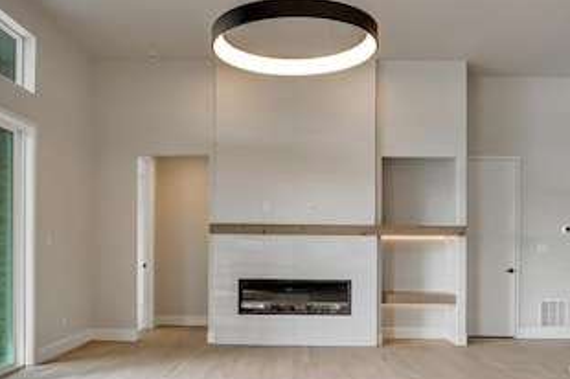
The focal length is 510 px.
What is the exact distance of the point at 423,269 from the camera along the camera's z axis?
706cm

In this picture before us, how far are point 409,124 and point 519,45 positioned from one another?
1520 millimetres

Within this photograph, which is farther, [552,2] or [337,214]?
[337,214]

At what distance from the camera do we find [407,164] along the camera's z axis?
7195 millimetres

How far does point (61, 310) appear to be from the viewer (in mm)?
5719

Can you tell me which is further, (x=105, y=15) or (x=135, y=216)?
(x=135, y=216)

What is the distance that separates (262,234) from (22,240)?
274 cm

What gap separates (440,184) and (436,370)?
9.46 feet

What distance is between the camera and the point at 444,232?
6518mm

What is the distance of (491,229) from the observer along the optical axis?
7174mm

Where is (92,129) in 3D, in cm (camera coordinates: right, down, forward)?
(-254, -76, 682)

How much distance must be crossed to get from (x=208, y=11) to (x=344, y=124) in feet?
7.26

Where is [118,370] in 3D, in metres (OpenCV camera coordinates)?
(-1.64, 1.79, 4.86)

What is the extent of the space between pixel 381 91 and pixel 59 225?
4.30 meters

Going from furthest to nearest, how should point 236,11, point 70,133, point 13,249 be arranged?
point 70,133, point 13,249, point 236,11

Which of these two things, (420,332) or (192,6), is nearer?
(192,6)

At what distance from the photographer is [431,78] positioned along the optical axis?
6.83m

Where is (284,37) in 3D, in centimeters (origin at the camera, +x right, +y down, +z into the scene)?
(-1, -166, 591)

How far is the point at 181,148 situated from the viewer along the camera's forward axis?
679 centimetres

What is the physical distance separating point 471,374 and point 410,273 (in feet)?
7.24

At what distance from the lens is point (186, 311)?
7789 mm

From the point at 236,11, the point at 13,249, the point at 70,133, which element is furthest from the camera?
the point at 70,133

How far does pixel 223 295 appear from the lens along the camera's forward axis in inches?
252
